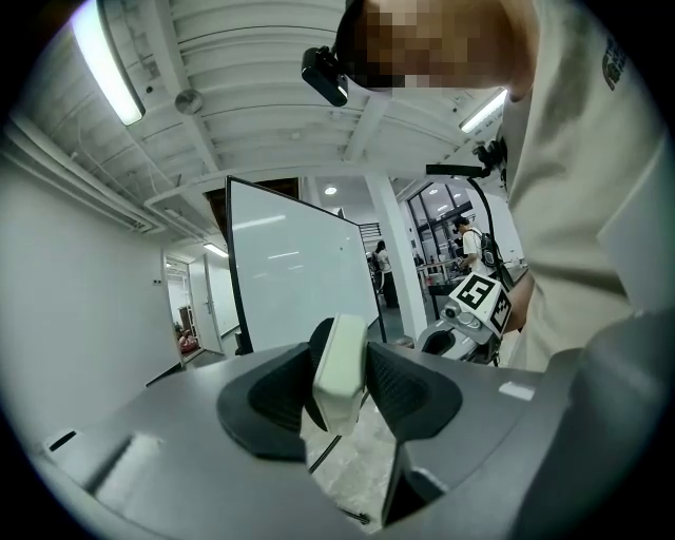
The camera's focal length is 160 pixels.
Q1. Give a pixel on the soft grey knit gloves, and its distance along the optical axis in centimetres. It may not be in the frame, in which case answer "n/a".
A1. n/a

Q2. From this vantage point, how far off is pixel (x=393, y=134)? A rough figure will do. Tell me briefly.
A2. The camera is 182 cm from pixel (x=393, y=134).

